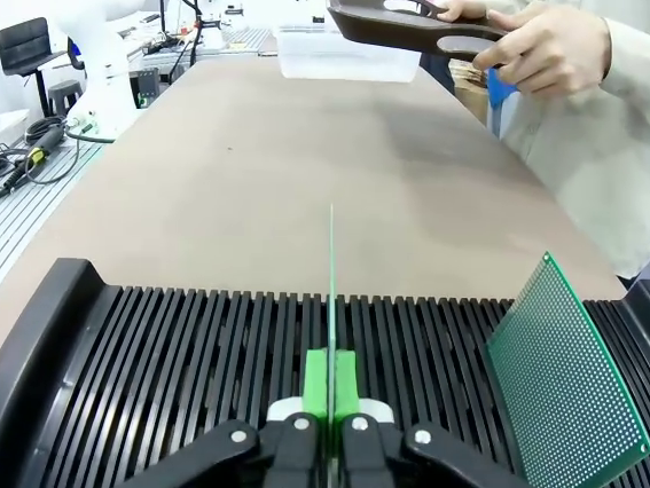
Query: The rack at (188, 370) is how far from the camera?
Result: 22.4 cm
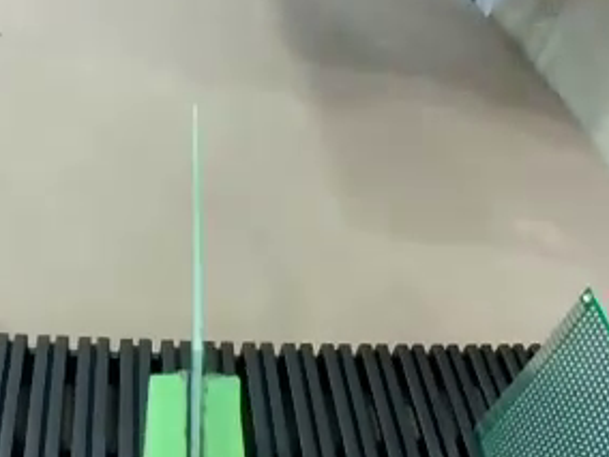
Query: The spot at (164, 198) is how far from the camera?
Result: 38.4 cm
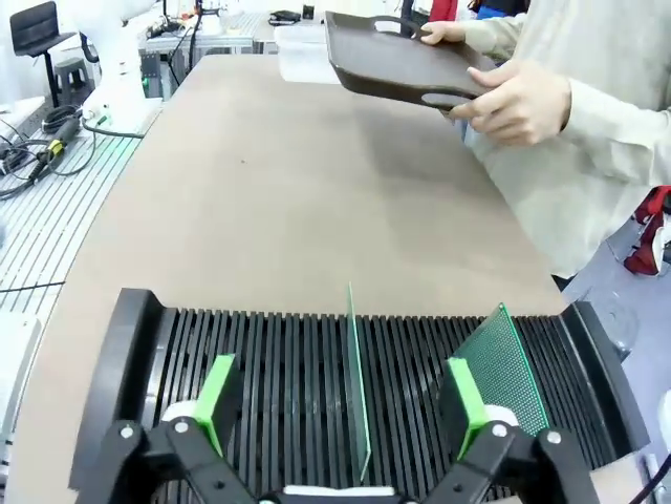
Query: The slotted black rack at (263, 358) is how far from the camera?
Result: 29.9 cm
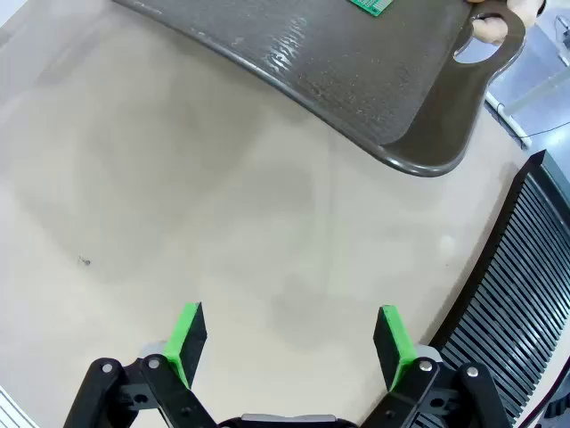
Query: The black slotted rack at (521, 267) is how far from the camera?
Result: 28.0 cm
